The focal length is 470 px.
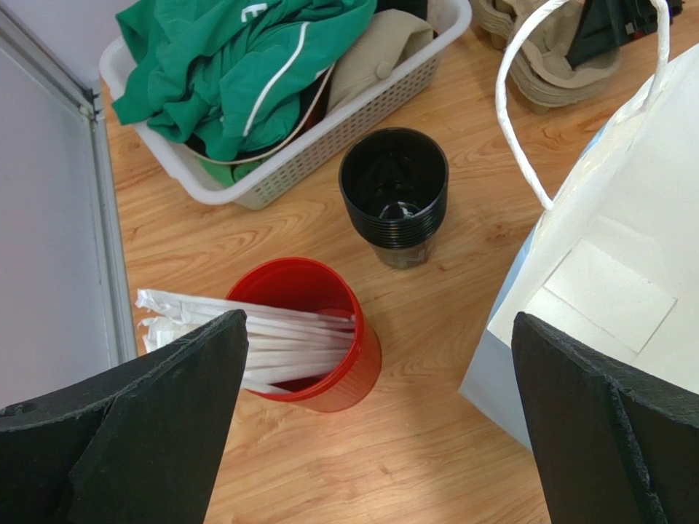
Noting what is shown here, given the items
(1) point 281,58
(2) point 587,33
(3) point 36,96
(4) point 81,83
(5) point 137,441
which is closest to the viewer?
(5) point 137,441

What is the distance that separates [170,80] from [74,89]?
33.3 centimetres

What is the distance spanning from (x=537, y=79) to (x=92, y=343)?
578 millimetres

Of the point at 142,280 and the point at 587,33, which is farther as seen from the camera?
the point at 142,280

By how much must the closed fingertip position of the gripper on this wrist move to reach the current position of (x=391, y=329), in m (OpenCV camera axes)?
(0.035, 0.049, 0.338)

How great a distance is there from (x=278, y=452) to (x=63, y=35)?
0.589m

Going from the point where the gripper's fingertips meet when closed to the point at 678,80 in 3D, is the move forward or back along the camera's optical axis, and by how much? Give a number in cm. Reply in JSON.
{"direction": "forward", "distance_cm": 11.5}

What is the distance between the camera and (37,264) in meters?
0.523

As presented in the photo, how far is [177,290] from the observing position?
1.780 ft

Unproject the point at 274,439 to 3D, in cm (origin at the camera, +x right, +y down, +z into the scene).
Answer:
(-7.2, 17.5, 46.8)

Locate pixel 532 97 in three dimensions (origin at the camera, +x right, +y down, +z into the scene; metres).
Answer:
(0.206, -0.184, 0.517)

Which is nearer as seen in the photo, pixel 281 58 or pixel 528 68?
pixel 281 58

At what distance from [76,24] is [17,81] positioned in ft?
0.335

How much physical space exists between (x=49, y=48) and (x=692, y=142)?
73.4 cm

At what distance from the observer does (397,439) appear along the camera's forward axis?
448 mm

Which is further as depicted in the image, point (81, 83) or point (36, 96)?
point (81, 83)

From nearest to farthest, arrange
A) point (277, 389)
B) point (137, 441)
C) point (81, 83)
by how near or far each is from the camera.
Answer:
1. point (137, 441)
2. point (277, 389)
3. point (81, 83)

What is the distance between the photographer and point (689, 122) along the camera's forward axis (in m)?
0.285

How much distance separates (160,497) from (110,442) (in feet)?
0.080

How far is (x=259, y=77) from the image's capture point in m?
0.430

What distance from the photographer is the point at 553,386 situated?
4.33 inches

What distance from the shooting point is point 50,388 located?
47.6 centimetres

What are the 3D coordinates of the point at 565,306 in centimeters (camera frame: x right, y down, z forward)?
(21.8, 4.4, 46.2)

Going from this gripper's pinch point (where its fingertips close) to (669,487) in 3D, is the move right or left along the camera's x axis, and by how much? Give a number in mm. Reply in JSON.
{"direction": "right", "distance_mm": 37}

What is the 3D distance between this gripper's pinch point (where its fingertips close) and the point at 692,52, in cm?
24.2

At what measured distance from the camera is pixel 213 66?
1.471ft

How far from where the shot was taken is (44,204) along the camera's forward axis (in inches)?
22.43
